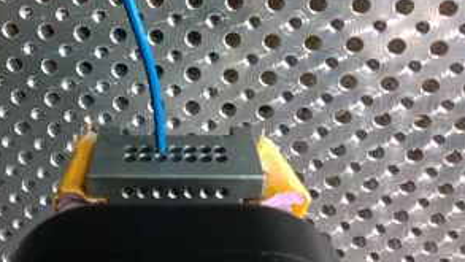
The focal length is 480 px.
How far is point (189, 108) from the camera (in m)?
0.268
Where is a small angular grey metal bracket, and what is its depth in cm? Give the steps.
Pixel: (207, 170)
Edges: (91, 165), (259, 165)
Span in the image = 259 - 91 = 168 px
Actual span ≈ 4.3 cm
Distance from the camera = focal length × actual span / span in the image = 480 × 4.3 / 168 = 12.3 cm
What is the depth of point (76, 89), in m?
0.269
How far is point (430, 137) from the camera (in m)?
0.252
